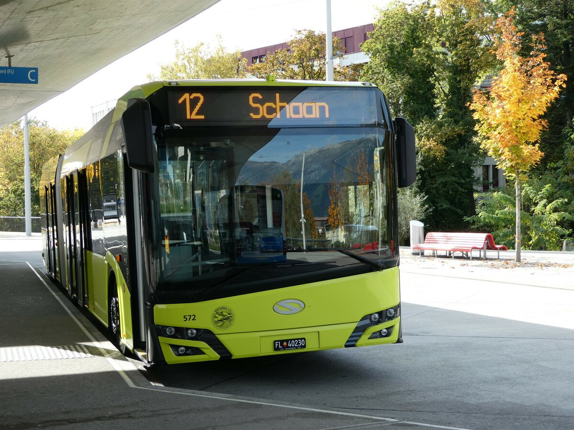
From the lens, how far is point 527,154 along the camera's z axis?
20.6 metres

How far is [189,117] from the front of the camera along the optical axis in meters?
6.73

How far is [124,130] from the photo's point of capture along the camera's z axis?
640 centimetres

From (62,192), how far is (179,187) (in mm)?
8808

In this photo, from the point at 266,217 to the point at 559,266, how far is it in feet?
46.7

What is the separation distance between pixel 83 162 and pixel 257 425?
6.73 meters

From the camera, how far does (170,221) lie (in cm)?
662

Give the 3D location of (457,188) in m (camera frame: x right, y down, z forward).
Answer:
(9.26, -1.45, 38.87)

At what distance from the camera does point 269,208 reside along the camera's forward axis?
6652 millimetres

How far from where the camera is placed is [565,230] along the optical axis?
31308mm

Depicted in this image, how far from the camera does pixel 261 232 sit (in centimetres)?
667

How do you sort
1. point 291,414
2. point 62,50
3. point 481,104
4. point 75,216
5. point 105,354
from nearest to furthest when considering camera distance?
point 291,414
point 105,354
point 75,216
point 62,50
point 481,104

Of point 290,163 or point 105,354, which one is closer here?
point 290,163

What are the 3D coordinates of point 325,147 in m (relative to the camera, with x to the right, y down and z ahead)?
(0.38, -0.65, 6.89)

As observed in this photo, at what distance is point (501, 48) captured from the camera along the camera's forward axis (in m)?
21.2

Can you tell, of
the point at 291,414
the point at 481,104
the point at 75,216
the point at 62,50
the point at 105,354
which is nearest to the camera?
the point at 291,414

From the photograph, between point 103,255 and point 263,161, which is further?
point 103,255

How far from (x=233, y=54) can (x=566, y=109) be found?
64.0ft

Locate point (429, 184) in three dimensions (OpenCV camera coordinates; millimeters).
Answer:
(7808, -1669, 39060)

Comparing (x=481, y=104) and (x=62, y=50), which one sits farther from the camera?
(x=481, y=104)

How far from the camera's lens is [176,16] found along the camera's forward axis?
54.0 feet

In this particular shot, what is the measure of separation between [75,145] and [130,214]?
623 cm

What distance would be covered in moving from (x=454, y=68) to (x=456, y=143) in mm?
4065
